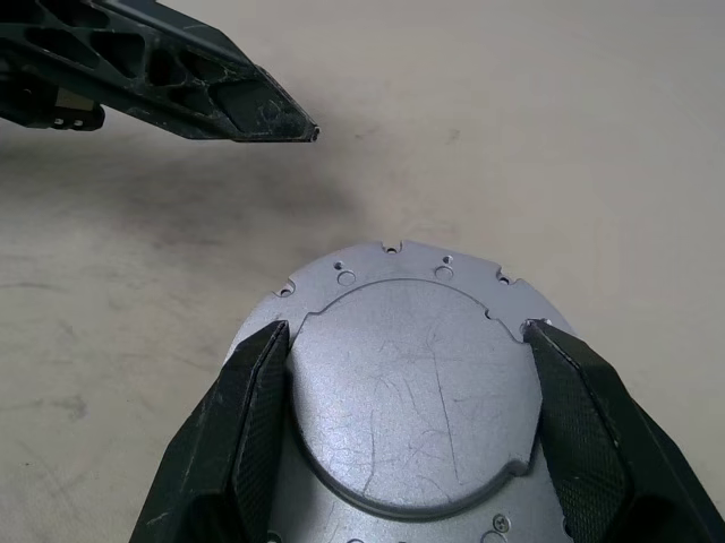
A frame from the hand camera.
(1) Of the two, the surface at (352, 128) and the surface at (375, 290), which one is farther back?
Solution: the surface at (352, 128)
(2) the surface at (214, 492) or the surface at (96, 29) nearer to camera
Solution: the surface at (214, 492)
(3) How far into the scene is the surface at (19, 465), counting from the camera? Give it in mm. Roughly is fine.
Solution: approx. 119 mm
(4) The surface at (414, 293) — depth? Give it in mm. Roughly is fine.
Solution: approx. 106 mm
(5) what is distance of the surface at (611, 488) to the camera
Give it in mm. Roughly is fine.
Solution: approx. 65 mm
